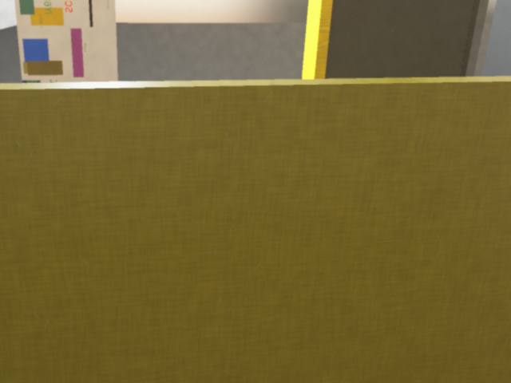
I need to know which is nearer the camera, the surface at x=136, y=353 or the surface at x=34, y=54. The surface at x=136, y=353.
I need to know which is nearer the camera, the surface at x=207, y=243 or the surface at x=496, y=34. The surface at x=207, y=243.
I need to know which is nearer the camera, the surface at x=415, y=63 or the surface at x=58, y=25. The surface at x=415, y=63.
